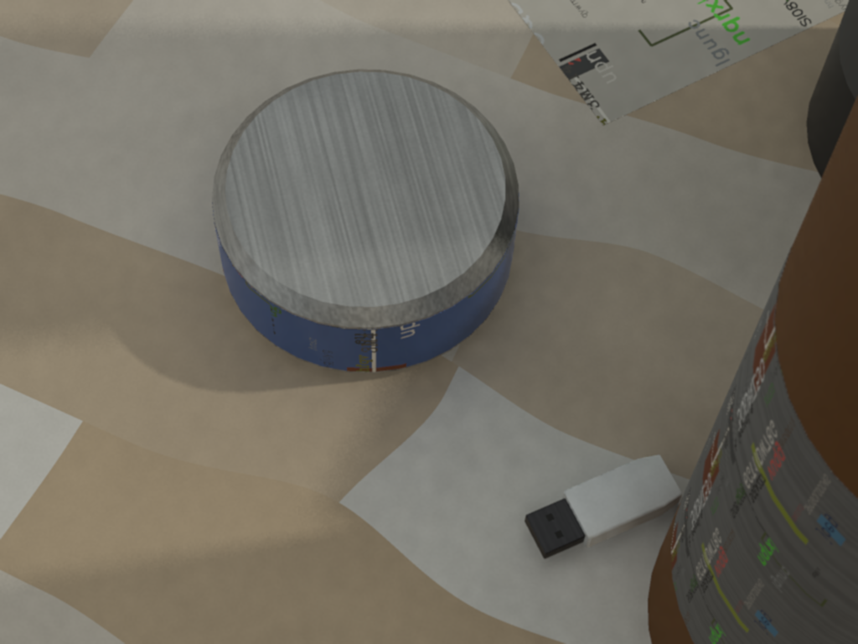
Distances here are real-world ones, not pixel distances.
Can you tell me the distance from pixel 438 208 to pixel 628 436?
8.2cm

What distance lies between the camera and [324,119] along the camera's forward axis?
0.44m

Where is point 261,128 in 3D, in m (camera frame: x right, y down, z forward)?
(-0.047, -0.054, 0.437)

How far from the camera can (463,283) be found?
41.6 centimetres

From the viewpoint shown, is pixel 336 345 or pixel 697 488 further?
pixel 336 345

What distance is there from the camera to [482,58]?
0.49 meters

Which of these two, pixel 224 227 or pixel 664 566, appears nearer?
pixel 664 566

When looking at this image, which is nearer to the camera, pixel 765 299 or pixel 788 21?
pixel 765 299

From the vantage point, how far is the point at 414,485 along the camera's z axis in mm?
425

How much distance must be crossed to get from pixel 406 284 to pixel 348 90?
0.215ft

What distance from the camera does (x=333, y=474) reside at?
42.6 centimetres

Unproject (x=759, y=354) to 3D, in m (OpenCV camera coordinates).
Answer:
(0.060, 0.006, 0.285)

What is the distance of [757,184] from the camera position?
473 mm

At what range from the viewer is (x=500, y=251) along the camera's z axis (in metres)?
0.42

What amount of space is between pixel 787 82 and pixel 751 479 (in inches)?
9.00

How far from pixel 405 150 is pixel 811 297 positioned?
20.2 cm

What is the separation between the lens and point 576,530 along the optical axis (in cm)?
41.3

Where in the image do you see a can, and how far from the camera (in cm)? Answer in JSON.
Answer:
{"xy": [366, 220], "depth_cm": 42.3}
